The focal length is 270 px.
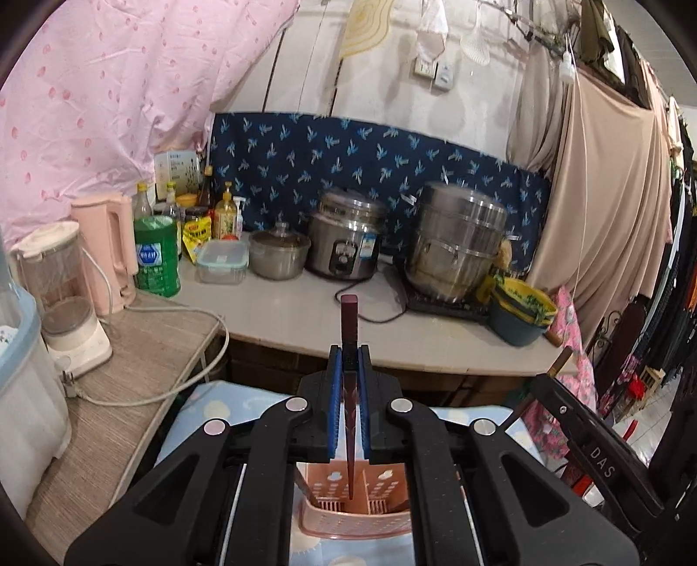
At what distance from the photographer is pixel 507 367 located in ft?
1.958

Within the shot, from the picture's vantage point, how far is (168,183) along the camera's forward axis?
625 mm

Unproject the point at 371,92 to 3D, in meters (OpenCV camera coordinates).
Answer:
(0.089, -0.782, 0.902)

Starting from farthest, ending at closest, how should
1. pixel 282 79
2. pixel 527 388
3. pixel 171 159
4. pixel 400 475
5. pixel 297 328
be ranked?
pixel 282 79 → pixel 527 388 → pixel 171 159 → pixel 297 328 → pixel 400 475

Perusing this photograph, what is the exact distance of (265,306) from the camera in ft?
2.106

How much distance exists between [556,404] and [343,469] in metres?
0.218

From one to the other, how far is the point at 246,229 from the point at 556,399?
1.149 meters

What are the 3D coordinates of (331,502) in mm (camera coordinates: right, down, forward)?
(-25, 299, 272)

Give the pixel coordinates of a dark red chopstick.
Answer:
[350, 331]

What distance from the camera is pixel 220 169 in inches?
36.98

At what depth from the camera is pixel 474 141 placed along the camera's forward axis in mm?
978

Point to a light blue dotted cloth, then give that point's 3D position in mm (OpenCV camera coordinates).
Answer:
(209,400), at (-249, 210, 395)

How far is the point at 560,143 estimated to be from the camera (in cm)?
75.4

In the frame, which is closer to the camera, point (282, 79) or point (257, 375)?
point (257, 375)

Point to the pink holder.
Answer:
[354,505]

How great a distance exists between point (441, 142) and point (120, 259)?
42.00 inches

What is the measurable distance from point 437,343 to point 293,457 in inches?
25.15

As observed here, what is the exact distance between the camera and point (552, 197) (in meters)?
0.856

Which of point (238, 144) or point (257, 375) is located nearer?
point (257, 375)

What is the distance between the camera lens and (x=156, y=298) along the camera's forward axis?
50.0 cm
